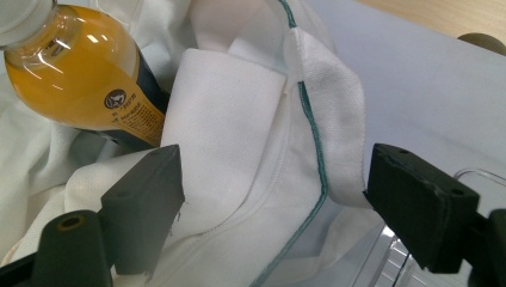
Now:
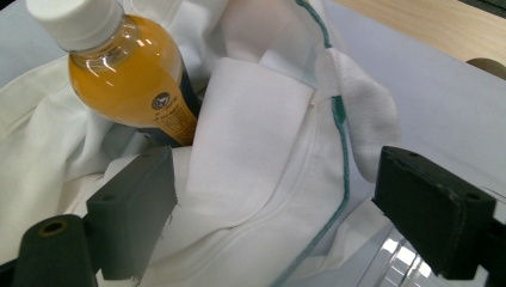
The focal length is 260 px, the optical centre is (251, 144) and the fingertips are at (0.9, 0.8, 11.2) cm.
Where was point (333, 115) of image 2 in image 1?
[301, 102]
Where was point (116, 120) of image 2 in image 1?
[69, 124]
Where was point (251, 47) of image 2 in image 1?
[220, 37]
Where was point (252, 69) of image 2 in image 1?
[219, 59]
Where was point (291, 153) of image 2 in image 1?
[266, 148]
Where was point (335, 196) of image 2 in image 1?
[313, 192]
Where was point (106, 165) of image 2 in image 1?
[71, 175]
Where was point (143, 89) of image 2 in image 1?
[92, 87]
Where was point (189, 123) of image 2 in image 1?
[158, 123]
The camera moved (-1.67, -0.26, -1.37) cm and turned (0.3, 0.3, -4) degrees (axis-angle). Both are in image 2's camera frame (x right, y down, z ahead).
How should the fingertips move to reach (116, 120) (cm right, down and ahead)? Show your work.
Match in image 1: (69, 124)
Lens distortion: small
Corrected for the turn = (69, 124) rotated by (-0.3, -0.3, 4) degrees = (69, 113)
Shift in x = 69 − 116 = -47 px
Pixels from centre = 69 − 251 = -182 px
Depth = (focal length × move right − pixels from centre × move ahead) ÷ shift = (260 × (-1.67) − (-182) × (-1.37)) ÷ (-47) = (-434.2 − 249.34) ÷ (-47) = -683.54 ÷ (-47) = 14.5 cm
Right of the camera = (x − centre x) × depth ÷ focal length = (116 − 251) × 14.5 ÷ 260 = -7.5 cm
Down from the camera = (y − centre y) × depth ÷ focal length = (120 − 144) × 14.5 ÷ 260 = -1.3 cm
From the fingertips = (right, down, depth) − fingertips = (-7.5, -1.3, 14.5) − (0.9, 0.8, 11.2) = (-8.4, -2.1, 3.3) cm
Would the fingertips close on that exact spot? no
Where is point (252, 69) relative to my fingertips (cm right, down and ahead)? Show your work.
Match in image 1: (219, 59)
Lens distortion: small
Corrected for the turn = (219, 59) rotated by (-0.3, -0.3, 4) degrees = (224, 58)
Shift in x = 224 − 252 = -28 px
Pixels from centre = 224 − 251 = -27 px
Depth = (focal length × move right − pixels from centre × move ahead) ÷ shift = (260 × (-1.67) − (-27) × (-1.37)) ÷ (-28) = (-434.2 − 36.99) ÷ (-28) = -471.19 ÷ (-28) = 16.8 cm
Right of the camera = (x − centre x) × depth ÷ focal length = (252 − 251) × 16.8 ÷ 260 = 0.1 cm
Down from the camera = (y − centre y) × depth ÷ focal length = (69 − 144) × 16.8 ÷ 260 = -4.8 cm
From the fingertips = (right, down, depth) − fingertips = (0.1, -4.8, 16.8) − (0.9, 0.8, 11.2) = (-0.8, -5.6, 5.6) cm
Would the fingertips close on that exact spot? no
